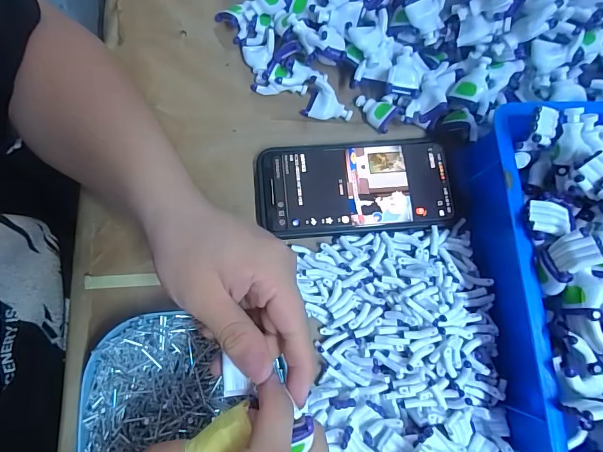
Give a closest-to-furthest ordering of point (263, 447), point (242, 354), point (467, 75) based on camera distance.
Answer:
point (263, 447) < point (242, 354) < point (467, 75)

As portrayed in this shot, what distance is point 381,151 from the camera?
1.124 ft

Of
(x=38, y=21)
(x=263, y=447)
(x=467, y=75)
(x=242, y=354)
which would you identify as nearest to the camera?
(x=263, y=447)

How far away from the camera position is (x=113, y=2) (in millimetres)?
363

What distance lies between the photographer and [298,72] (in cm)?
34.8

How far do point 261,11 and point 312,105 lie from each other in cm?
10.0

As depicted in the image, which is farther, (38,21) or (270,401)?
(38,21)

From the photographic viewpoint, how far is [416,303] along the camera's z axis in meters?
0.292

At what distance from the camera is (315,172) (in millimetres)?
334

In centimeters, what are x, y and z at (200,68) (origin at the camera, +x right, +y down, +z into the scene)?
(-9.5, -14.8, 36.0)

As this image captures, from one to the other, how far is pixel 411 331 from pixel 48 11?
0.369 metres

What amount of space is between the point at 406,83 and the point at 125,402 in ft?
1.086

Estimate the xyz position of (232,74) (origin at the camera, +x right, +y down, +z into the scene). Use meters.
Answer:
(-0.065, -0.141, 0.361)

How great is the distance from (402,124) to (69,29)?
288 mm

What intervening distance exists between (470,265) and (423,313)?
62mm

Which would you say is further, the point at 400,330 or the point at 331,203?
the point at 331,203

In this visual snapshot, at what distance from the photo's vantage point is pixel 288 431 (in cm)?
17.6

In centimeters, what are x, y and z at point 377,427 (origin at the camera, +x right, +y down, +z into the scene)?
(5.1, 13.7, 27.5)

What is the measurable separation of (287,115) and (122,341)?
232 millimetres

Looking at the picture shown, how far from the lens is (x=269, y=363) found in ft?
0.643

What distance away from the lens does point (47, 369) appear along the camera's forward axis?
1.099 feet

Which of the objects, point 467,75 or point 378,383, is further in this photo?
point 467,75

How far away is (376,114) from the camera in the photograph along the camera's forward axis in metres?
0.350
